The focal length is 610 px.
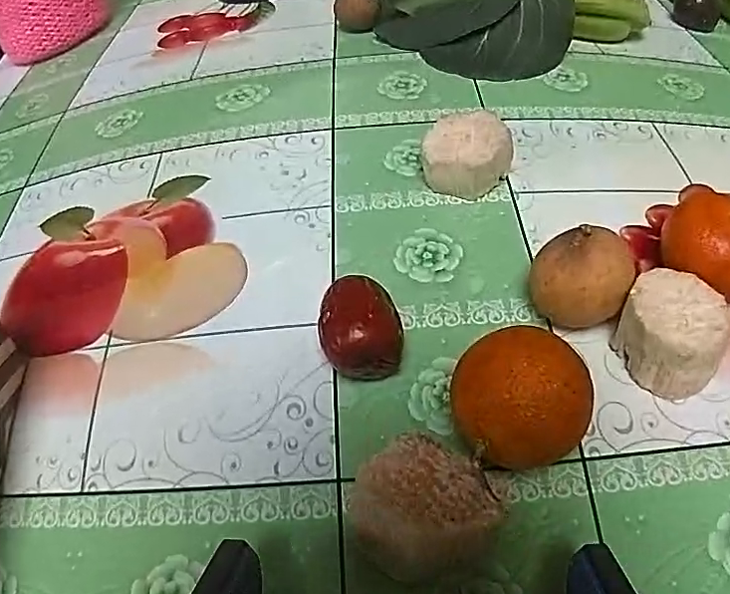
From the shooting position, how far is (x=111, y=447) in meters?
0.150

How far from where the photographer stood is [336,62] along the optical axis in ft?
0.887

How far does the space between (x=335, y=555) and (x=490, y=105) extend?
183 millimetres

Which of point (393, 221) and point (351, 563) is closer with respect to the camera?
point (351, 563)

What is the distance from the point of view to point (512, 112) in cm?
23.3

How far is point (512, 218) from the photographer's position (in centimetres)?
19.2

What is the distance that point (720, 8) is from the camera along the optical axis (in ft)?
0.989

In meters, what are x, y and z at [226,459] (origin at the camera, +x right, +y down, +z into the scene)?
(-0.034, 0.039, 0.145)

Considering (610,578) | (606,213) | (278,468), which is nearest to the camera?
(610,578)

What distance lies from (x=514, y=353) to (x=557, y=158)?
4.52 inches

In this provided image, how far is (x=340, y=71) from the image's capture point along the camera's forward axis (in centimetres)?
26.4

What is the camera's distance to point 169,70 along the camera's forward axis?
0.289 metres

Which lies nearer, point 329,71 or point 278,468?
point 278,468

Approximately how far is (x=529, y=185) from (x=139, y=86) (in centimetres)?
19.8

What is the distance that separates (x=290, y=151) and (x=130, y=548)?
0.492 ft

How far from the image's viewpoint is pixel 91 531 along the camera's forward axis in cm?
13.4

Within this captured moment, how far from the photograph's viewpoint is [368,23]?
28.6 centimetres

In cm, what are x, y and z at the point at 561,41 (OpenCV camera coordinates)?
(8.5, -11.9, 25.2)

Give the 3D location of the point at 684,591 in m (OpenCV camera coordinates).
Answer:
(0.071, 0.063, 0.111)

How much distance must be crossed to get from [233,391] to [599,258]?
99 mm

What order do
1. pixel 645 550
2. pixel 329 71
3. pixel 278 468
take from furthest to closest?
pixel 329 71, pixel 278 468, pixel 645 550

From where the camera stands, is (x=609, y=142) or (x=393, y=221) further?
(x=609, y=142)

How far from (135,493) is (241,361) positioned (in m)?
0.045
